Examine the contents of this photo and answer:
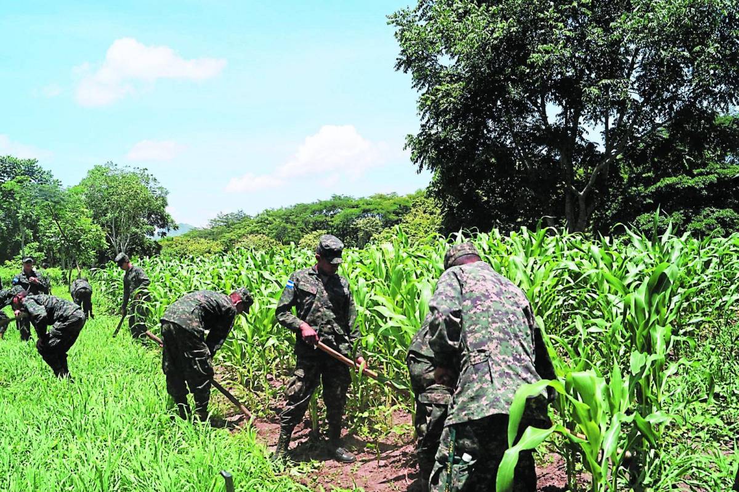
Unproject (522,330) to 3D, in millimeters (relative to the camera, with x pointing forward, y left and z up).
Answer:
(2508, -716, -395)

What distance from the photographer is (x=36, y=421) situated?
4.17m

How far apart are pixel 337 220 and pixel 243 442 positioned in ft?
147

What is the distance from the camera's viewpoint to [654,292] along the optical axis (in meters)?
2.71

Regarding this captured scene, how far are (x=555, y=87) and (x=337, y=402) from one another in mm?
16489

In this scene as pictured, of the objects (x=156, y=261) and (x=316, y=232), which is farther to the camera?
(x=316, y=232)

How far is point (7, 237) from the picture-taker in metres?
36.1

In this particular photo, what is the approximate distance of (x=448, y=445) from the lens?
248 cm

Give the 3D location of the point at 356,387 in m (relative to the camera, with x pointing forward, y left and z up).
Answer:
(4.66, 0.12, -1.23)

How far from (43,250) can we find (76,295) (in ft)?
94.9

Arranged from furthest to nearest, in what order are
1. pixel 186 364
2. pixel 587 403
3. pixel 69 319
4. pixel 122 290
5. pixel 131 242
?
pixel 131 242 > pixel 122 290 > pixel 69 319 > pixel 186 364 > pixel 587 403

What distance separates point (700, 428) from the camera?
3.21 meters

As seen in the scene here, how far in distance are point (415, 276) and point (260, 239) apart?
44038 millimetres

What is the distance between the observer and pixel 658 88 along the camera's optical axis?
16562 millimetres

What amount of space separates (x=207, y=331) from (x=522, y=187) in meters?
16.5

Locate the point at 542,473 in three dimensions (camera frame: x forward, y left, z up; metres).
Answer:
(3.29, -1.07, -1.40)

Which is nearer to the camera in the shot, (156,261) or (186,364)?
(186,364)

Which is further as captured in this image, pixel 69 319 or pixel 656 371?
pixel 69 319

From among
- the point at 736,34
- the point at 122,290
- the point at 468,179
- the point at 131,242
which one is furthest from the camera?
the point at 131,242

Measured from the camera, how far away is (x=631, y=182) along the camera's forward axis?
18.7 metres

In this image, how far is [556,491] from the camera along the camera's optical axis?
10.1ft

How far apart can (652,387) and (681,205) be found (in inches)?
649

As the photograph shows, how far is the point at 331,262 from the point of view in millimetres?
4180
